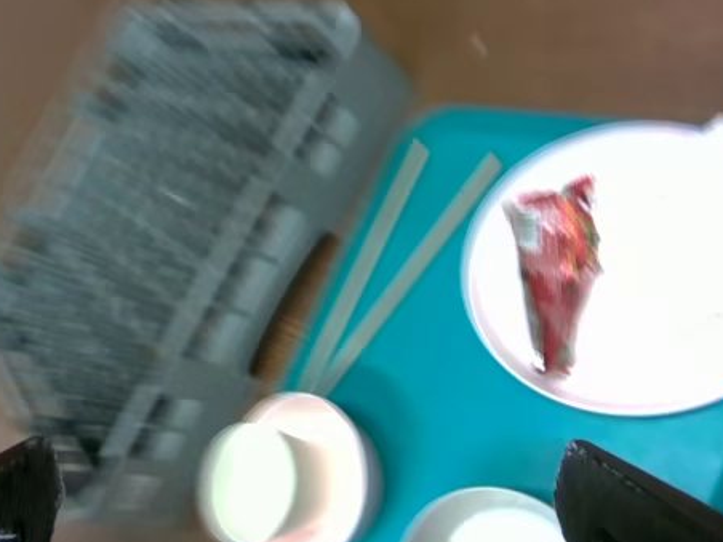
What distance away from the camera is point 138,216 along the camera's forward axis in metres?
0.647

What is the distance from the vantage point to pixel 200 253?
0.557 meters

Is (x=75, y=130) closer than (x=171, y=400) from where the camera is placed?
No

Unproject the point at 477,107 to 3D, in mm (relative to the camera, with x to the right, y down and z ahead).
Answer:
(98, -140, 459)

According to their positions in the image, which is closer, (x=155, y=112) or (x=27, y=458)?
(x=27, y=458)

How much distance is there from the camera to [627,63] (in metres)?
0.405

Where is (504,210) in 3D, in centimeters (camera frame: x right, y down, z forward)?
(10.2, -4.4, 38.9)

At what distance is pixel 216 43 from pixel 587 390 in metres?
0.567

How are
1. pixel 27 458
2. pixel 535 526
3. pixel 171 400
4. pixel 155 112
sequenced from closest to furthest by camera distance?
pixel 27 458, pixel 535 526, pixel 171 400, pixel 155 112

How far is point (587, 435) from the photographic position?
1.077 ft

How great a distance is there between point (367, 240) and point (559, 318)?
0.177 m

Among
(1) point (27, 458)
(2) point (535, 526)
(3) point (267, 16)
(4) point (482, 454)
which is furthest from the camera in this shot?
(3) point (267, 16)

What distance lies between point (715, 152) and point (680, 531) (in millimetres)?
331

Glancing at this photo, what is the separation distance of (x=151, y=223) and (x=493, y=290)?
1.440ft

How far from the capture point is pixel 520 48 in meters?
0.459

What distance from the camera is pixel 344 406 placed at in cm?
42.0

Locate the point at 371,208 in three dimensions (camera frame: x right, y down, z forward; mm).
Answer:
(8, -55, 464)

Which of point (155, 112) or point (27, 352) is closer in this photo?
point (27, 352)

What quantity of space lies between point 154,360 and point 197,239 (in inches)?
5.55

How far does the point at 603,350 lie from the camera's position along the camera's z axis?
13.24 inches

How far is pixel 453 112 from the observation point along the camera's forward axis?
0.448m

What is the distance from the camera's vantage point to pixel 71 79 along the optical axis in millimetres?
795

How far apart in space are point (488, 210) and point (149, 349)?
15.07 inches
